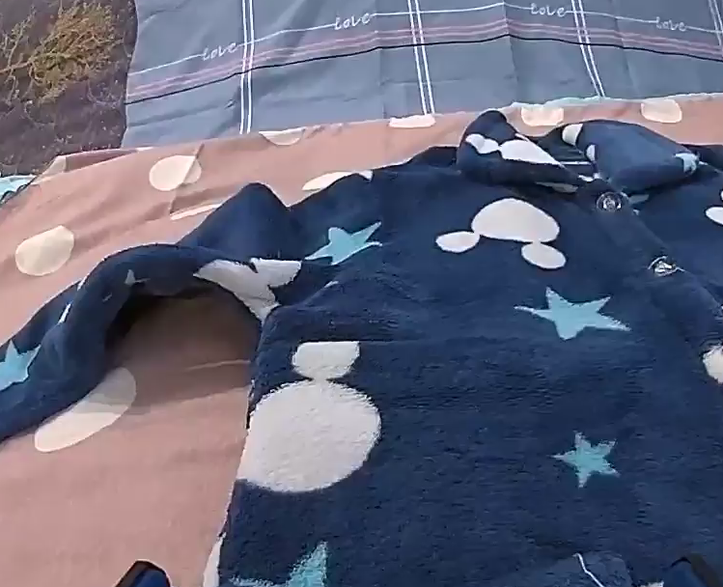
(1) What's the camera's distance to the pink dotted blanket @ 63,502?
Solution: roughly 9.8 inches
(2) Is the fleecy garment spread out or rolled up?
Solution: The fleecy garment is spread out.
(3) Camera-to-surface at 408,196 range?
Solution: roughly 16.5 inches
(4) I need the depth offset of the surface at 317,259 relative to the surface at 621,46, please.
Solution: roughly -22.8 inches
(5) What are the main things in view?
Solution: A dark blue fleecy garment with a collar, a pink cloth with pale dots, and a grey-blue cloth with stripes and writing are in view.
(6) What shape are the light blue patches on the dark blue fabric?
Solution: The light blue patches are shaped like five-pointed stars.
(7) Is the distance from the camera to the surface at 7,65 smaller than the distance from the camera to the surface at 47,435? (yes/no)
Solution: no
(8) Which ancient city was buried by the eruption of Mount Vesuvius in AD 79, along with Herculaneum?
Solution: Pompeii was buried by the eruption of Mount Vesuvius in AD 79.
